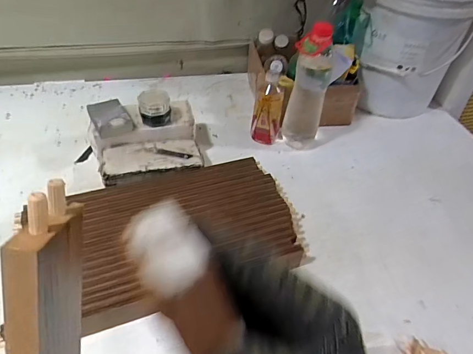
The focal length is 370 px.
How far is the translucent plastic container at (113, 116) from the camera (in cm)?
81.1
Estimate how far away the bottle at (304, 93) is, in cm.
85.8
